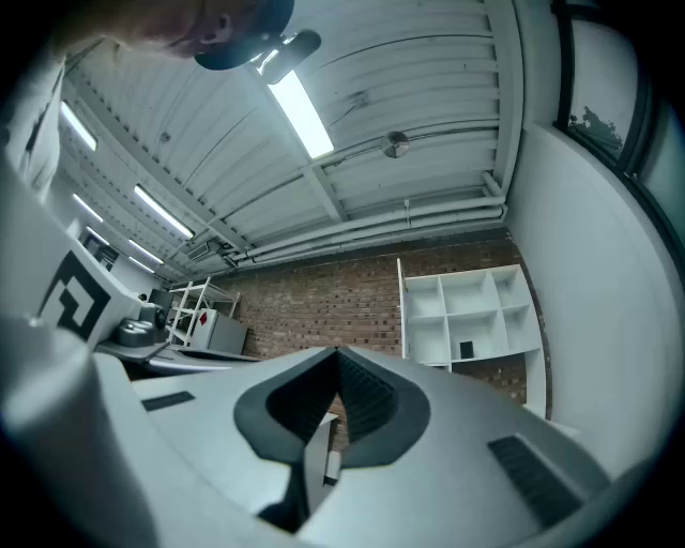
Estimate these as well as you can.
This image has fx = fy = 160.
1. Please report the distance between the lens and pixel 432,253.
Somewhere near 160.9 centimetres.
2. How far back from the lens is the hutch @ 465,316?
The hutch @ 465,316 sits about 100.3 centimetres away.
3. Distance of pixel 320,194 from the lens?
About 156.6 centimetres from the camera.
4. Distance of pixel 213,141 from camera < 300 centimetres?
Yes
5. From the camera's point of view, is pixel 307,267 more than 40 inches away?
Yes
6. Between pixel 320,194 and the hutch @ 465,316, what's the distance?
My estimate is 168.9 centimetres.
